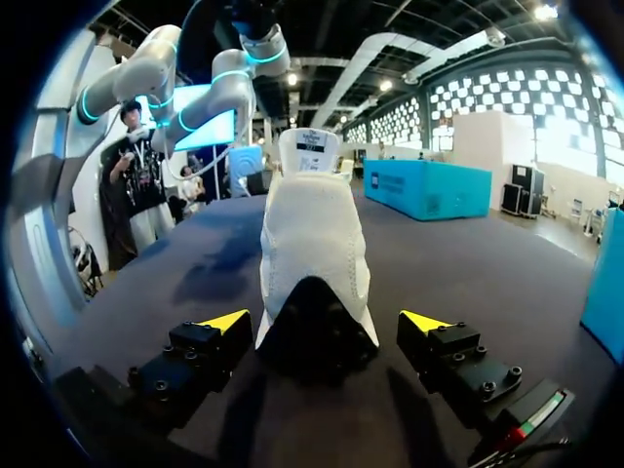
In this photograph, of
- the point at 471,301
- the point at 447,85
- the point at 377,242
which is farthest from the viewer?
the point at 447,85

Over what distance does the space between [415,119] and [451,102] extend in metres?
1.65

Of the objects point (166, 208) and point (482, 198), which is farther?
point (166, 208)

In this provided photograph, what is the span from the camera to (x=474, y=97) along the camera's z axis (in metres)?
3.43

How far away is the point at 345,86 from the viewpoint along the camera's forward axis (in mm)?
5707

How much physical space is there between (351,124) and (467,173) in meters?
8.55

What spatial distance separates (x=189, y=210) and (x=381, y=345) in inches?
158.82

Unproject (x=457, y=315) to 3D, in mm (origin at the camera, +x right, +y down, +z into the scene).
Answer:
(127, 73, 158)

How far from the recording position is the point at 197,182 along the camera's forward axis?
3.32m

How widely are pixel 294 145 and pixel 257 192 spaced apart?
246.0 centimetres

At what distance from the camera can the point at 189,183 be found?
3.23 meters

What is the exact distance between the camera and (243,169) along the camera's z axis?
278.1 centimetres

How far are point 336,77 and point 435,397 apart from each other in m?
7.88

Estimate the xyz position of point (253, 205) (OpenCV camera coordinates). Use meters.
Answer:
(-0.251, -0.121, 0.683)

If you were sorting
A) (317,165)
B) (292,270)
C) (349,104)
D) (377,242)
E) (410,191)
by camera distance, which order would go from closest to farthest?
(292,270) → (317,165) → (377,242) → (410,191) → (349,104)

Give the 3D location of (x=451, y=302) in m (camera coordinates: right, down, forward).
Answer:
(0.131, 0.065, 0.177)

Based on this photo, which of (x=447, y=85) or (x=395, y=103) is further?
(x=395, y=103)

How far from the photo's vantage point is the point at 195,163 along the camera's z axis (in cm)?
318.9

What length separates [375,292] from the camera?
0.21 metres

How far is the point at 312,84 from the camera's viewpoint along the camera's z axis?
591.4cm

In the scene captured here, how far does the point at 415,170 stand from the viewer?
0.43m

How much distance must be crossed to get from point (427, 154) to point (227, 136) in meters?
6.12

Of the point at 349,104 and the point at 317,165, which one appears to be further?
the point at 349,104
